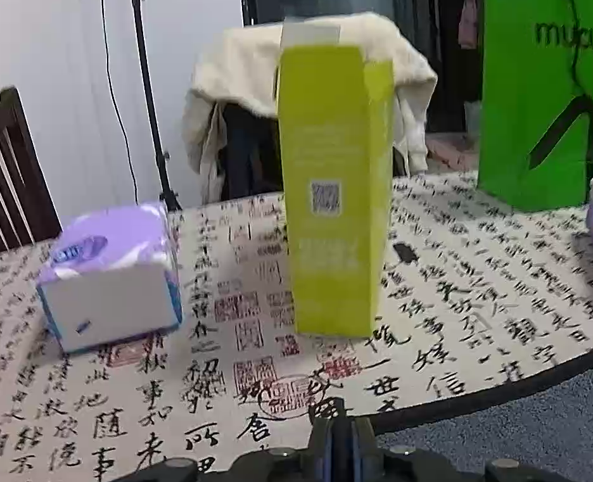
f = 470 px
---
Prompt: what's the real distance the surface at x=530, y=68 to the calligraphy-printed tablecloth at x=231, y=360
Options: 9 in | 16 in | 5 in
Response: 16 in

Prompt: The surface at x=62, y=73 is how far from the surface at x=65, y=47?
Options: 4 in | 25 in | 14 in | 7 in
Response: 4 in

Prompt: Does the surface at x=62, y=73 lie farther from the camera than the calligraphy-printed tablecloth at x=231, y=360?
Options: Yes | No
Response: Yes

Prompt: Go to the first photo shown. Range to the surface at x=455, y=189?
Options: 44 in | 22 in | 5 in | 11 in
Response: 22 in

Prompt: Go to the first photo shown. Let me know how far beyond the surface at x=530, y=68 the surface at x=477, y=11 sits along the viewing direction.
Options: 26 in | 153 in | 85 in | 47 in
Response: 85 in

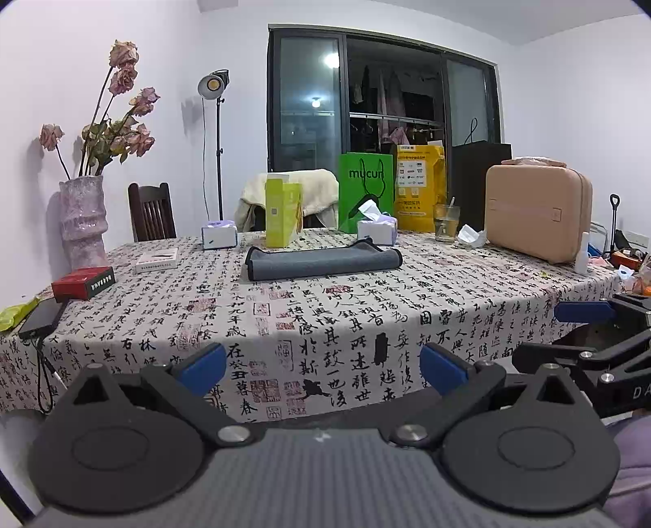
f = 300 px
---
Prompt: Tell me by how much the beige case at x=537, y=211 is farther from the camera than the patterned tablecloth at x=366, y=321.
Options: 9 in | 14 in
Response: 9 in

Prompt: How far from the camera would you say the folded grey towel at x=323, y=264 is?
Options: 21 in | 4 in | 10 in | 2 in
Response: 21 in

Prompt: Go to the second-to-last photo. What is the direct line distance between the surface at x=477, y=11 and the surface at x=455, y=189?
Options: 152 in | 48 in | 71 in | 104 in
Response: 104 in

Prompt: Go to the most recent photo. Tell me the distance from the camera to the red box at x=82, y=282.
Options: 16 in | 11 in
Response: 16 in

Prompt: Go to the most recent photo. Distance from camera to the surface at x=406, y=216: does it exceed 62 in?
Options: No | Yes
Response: No

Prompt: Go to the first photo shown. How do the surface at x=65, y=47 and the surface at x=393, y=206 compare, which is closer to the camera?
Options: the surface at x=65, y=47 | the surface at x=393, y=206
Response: the surface at x=393, y=206

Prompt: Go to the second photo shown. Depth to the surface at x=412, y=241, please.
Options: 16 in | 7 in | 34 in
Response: 34 in

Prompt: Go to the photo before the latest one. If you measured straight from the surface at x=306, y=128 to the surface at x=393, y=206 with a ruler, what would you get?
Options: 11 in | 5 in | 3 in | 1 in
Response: 11 in

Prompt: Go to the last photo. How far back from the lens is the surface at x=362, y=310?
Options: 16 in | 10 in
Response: 16 in

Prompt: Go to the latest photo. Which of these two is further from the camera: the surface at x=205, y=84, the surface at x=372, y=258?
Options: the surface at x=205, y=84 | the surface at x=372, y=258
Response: the surface at x=205, y=84

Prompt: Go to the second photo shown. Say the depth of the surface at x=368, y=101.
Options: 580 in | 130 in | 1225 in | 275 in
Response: 130 in

